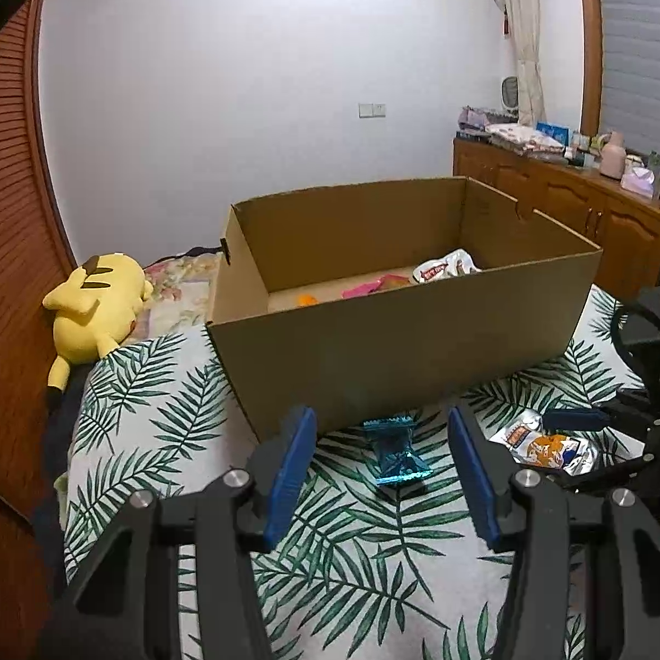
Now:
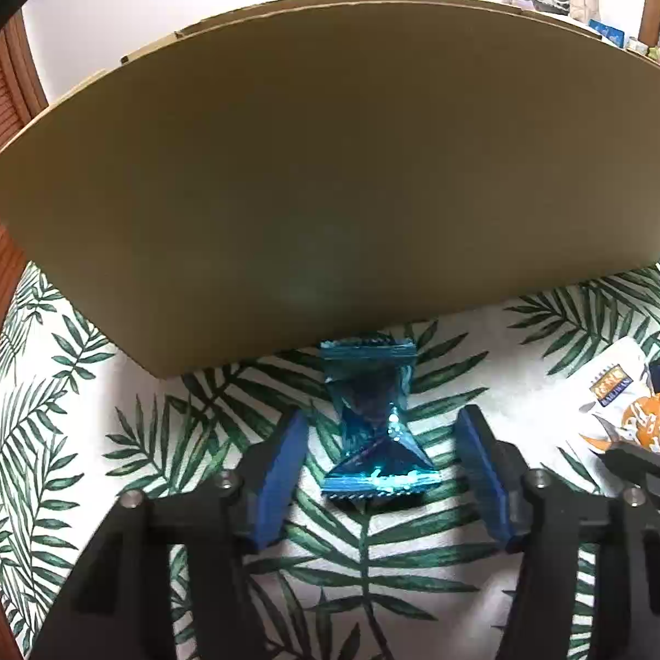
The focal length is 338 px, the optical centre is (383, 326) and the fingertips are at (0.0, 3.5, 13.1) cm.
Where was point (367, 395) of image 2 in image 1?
[391, 443]
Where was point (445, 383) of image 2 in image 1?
[430, 437]
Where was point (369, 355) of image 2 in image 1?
[389, 427]
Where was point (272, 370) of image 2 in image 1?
[337, 438]
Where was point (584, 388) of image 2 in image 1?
[504, 439]
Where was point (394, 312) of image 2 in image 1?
[398, 401]
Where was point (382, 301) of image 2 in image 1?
[390, 395]
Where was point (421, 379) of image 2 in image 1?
[417, 436]
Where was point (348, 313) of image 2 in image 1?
[377, 405]
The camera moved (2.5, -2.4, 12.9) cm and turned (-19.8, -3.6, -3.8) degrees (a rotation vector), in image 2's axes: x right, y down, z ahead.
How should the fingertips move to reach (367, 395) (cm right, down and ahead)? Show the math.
In image 1: (391, 443)
Lens distortion: too large to triangulate
Depth ≈ 12.2 cm
Right of the camera = (x - centre x) · depth / focal length = (367 - 383) · 12.2 / 338 = -0.6 cm
Down from the camera = (y - centre y) · depth / focal length = (395 - 326) · 12.2 / 338 = 2.5 cm
From the fingertips = (right, down, depth) - fingertips = (-0.6, 2.5, 12.2) - (0.0, 3.5, 13.1) = (-0.6, -1.0, -0.9) cm
If I closed now, would that point be between the fingertips? maybe
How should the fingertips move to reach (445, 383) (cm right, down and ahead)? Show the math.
In image 1: (430, 437)
Lens distortion: too large to triangulate
Depth ≈ 13.4 cm
Right of the camera = (x - centre x) · depth / focal length = (445 - 383) · 13.4 / 338 = 2.5 cm
Down from the camera = (y - centre y) · depth / focal length = (383 - 326) · 13.4 / 338 = 2.3 cm
From the fingertips = (right, down, depth) - fingertips = (2.5, 2.3, 13.4) - (0.0, 3.5, 13.1) = (2.5, -1.2, 0.3) cm
If I closed now, would that point be between the fingertips? maybe
